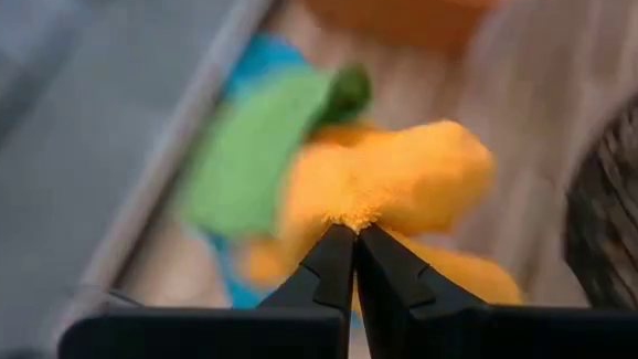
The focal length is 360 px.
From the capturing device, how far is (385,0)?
391 mm

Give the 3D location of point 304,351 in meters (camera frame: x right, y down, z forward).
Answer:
(-0.001, 0.017, 0.035)

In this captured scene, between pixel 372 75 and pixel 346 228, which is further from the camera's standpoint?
pixel 372 75

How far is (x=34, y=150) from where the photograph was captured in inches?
20.45

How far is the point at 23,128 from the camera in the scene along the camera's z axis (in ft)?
1.748

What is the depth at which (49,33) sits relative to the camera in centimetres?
58.5

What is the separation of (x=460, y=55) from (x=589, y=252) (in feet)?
0.874

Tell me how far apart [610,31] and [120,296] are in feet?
2.281

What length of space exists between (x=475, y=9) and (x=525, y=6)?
0.199 metres

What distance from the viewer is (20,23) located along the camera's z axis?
1.960ft

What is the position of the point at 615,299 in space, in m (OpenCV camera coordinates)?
(0.293, 0.119, 0.347)

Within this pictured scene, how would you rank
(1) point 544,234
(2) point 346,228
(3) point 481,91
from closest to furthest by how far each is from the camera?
1. (2) point 346,228
2. (1) point 544,234
3. (3) point 481,91

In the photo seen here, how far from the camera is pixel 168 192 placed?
43.7cm

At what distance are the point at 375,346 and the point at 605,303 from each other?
38.8 cm

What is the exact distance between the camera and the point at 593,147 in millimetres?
378

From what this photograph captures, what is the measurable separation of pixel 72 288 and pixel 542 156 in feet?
1.943

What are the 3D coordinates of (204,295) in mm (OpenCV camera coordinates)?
(-129, 131, 406)

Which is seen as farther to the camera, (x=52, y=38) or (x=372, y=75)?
(x=52, y=38)

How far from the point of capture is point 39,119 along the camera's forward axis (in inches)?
21.07

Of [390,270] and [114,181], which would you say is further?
[114,181]

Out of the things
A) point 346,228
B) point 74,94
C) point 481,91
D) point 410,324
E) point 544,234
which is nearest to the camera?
point 410,324

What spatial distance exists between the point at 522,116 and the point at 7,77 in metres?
0.761

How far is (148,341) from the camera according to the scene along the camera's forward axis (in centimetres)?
3.5
